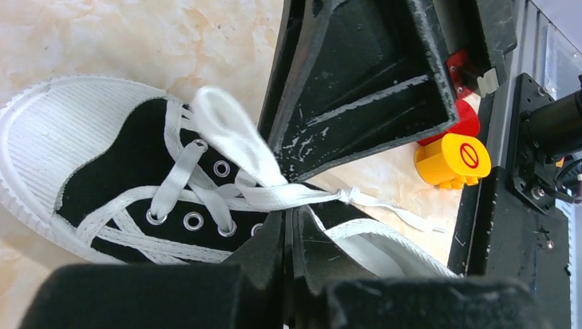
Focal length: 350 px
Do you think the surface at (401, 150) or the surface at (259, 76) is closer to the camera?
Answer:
the surface at (259, 76)
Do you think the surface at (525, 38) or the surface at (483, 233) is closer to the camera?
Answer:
the surface at (483, 233)
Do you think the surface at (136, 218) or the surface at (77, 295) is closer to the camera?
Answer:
the surface at (77, 295)
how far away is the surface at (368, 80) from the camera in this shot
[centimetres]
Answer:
13.1 centimetres
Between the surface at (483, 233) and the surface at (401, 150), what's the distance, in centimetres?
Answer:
11.5 centimetres
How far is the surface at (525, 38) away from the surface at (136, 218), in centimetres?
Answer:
60.6 centimetres
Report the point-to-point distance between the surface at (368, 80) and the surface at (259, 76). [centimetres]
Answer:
14.6 centimetres
